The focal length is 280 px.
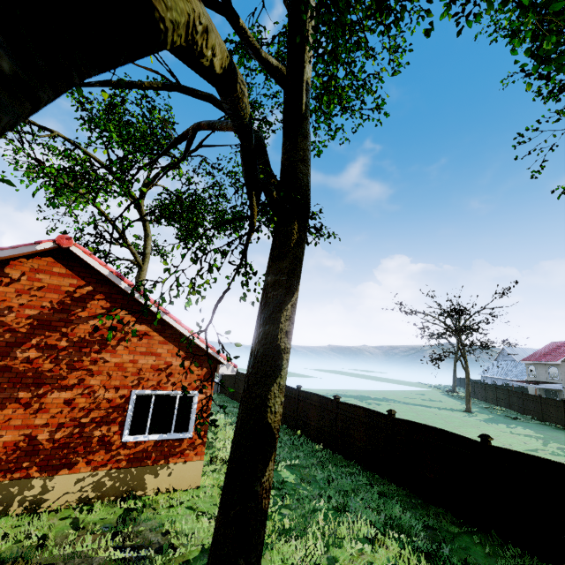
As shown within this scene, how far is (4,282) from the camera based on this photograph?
744 centimetres

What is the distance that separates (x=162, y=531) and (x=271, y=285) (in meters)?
6.60

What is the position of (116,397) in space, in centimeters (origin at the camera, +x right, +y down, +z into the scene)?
(-485, 338, 828)

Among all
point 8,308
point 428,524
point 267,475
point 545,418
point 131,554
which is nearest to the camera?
point 267,475

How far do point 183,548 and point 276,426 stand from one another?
12.3 ft

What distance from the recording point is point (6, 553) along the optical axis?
5.53 metres

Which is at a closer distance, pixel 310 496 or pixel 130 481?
pixel 130 481

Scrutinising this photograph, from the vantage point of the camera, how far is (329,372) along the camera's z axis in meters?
79.6

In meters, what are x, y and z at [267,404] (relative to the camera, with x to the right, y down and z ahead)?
(-0.26, 2.19, 5.05)

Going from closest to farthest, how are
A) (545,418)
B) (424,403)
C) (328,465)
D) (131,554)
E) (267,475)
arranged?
(267,475), (131,554), (328,465), (545,418), (424,403)

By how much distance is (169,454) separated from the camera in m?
8.74

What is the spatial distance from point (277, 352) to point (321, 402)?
10.8m

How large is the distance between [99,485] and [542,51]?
1543 cm

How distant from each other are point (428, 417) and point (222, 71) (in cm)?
2977

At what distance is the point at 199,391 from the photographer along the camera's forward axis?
475 centimetres

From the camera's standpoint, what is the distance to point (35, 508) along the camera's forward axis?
685 cm

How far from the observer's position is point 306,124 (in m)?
6.51

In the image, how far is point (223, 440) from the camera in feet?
43.5

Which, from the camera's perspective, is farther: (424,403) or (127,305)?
(424,403)

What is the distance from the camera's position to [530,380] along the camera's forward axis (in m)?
41.4

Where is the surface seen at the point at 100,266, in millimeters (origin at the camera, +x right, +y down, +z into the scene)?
(-5374, -481, 8328)

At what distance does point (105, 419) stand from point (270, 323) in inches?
249

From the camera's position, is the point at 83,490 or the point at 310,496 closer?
the point at 83,490
